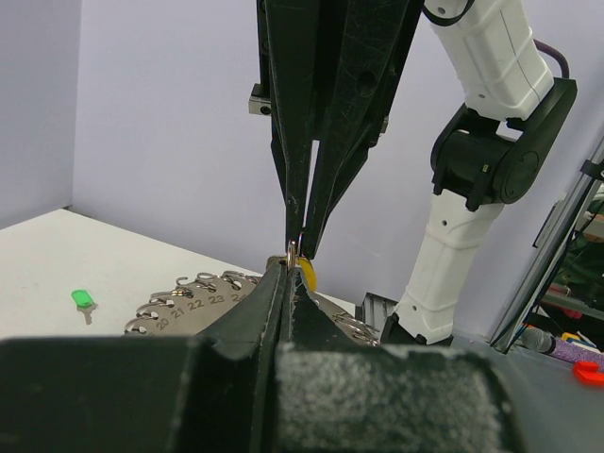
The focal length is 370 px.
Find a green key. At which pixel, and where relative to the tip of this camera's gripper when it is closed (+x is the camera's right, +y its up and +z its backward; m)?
(82,300), offset (-0.336, -0.092, -0.427)

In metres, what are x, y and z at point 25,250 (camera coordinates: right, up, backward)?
(-0.494, -0.036, -0.661)

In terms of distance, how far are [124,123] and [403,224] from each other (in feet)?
2.11

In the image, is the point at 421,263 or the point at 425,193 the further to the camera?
the point at 425,193

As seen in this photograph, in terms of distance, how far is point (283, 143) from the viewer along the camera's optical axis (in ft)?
0.52

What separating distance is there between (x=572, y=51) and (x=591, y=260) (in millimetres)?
902

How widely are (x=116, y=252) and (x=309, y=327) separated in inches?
29.55

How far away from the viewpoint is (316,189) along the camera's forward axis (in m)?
0.16

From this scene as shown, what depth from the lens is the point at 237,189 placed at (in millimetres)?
814

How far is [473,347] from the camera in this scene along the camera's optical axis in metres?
0.77

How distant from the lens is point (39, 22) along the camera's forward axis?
2.158 ft

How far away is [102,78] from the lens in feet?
2.57

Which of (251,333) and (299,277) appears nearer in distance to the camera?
(251,333)

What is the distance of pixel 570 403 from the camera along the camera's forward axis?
67.7 centimetres

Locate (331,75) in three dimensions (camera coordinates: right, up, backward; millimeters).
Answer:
(13, 66, -157)

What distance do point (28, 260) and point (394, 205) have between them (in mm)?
688

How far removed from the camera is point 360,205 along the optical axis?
30.72 inches

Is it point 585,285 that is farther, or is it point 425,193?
point 585,285
